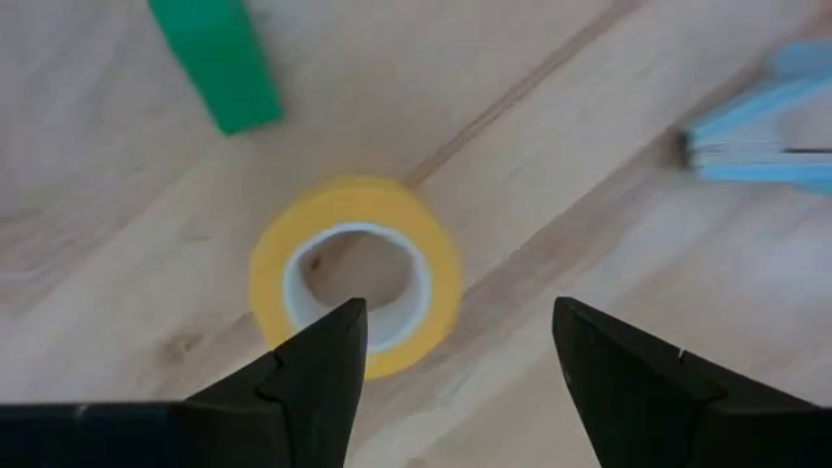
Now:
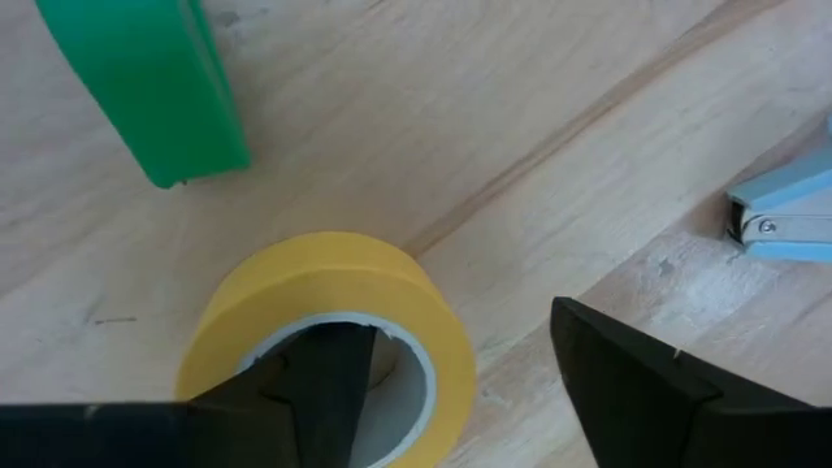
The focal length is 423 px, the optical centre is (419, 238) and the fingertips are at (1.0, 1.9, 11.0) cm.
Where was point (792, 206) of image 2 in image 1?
[730, 132]
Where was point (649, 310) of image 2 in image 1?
[618, 232]
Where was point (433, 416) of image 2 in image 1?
[428, 309]
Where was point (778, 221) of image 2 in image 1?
[721, 146]
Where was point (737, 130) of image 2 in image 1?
[682, 74]
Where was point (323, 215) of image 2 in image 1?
[339, 155]
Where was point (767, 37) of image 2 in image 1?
out of view
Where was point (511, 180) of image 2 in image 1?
[486, 122]
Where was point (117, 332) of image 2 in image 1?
[204, 247]
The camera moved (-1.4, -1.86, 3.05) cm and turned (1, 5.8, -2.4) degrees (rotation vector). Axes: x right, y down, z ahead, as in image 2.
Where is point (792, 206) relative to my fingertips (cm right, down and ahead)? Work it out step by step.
Same point in image 1: (730, 132)
Lens distortion: small
Corrected for the turn = (730, 132) rotated by (-1, -5.8, 2.4) degrees = (671, 158)
Shift in x = 671 − 792 = -121 px
Pixels from centre = 671 − 419 = 252 px
Depth = (focal length × move right − pixels from centre × move ahead) ÷ shift = (423 × (-1.4) − 252 × 3.05) ÷ (-121) = (-592.2 − 768.6) ÷ (-121) = -1360.8 ÷ (-121) = 11.2 cm
Right of the camera = (x − centre x) × depth ÷ focal length = (792 − 419) × 11.2 ÷ 423 = 9.9 cm
Down from the camera = (y − centre y) × depth ÷ focal length = (206 − 238) × 11.2 ÷ 423 = -0.8 cm
From the fingertips = (right, down, depth) − fingertips = (9.9, -0.8, 11.2) − (1.0, 1.9, 11.0) = (8.9, -2.7, 0.2) cm
Between the fingers? no
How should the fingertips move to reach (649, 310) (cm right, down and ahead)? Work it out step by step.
Same point in image 1: (618, 232)
Lens distortion: small
Corrected for the turn = (618, 232) rotated by (-1, -5.8, 2.4) degrees = (568, 247)
Shift in x = 568 − 649 = -81 px
Pixels from centre = 568 − 419 = 149 px
Depth = (focal length × move right − pixels from centre × move ahead) ÷ shift = (423 × (-1.4) − 149 × 3.05) ÷ (-81) = (-592.2 − 454.45) ÷ (-81) = -1046.65 ÷ (-81) = 12.9 cm
Right of the camera = (x − centre x) × depth ÷ focal length = (649 − 419) × 12.9 ÷ 423 = 7.0 cm
Down from the camera = (y − centre y) × depth ÷ focal length = (310 − 238) × 12.9 ÷ 423 = 2.2 cm
From the fingertips = (right, down, depth) − fingertips = (7.0, 2.2, 12.9) − (1.0, 1.9, 11.0) = (6.0, 0.3, 1.9) cm
Between the fingers? no
